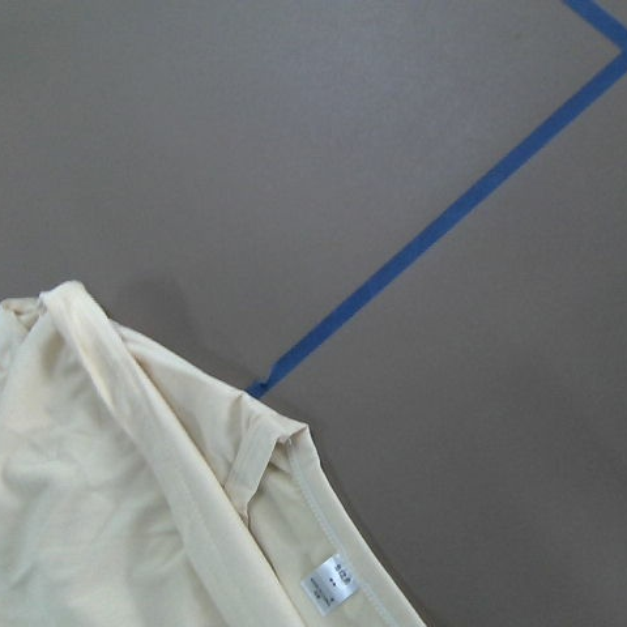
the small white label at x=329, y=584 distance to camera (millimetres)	307
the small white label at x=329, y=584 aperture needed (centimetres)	2.5
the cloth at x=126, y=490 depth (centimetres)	34.5
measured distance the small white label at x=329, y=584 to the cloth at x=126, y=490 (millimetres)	130
